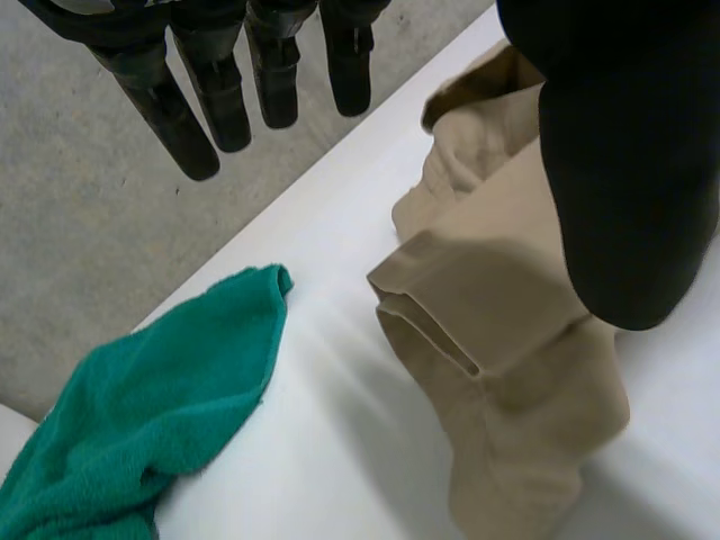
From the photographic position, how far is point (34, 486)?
37.4 centimetres

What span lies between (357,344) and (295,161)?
42.5 centimetres

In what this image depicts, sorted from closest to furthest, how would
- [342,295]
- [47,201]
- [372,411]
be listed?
[372,411] → [342,295] → [47,201]

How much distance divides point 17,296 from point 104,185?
0.610 feet

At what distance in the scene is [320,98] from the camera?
64.6 cm

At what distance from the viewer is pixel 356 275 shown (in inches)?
14.24

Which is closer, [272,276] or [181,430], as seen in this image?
[181,430]

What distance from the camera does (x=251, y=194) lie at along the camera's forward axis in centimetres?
64.8

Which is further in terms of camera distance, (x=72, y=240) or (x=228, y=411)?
(x=72, y=240)

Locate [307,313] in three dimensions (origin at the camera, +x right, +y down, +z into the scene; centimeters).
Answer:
(-4.3, 3.2, 35.8)

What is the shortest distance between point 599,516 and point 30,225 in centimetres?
66.2

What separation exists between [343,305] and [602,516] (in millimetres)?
217

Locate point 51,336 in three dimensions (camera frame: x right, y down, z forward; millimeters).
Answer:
(-433, 88, 611)

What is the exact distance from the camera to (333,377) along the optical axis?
0.293m

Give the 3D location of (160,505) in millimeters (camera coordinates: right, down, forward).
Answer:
(-132, 152, 287)

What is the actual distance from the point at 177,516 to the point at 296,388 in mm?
106

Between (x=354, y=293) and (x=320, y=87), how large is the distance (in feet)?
1.361

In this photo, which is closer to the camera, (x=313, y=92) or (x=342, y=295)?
(x=342, y=295)

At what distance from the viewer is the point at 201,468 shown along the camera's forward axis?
0.291 meters

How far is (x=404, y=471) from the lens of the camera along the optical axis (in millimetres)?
217

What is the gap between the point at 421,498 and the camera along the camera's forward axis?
20.2 cm

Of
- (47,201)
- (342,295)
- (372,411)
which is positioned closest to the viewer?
(372,411)

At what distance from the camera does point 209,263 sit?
2.079 ft
